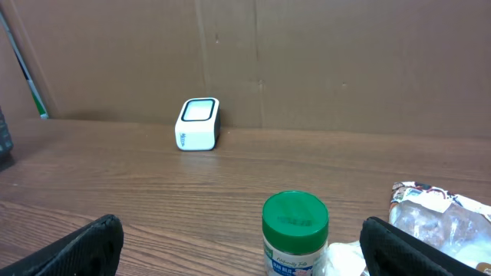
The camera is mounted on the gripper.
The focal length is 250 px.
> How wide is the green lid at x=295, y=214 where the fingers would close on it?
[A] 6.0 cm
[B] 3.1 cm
A
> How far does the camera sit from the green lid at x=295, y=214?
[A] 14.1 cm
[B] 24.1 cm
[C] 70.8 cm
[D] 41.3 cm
B
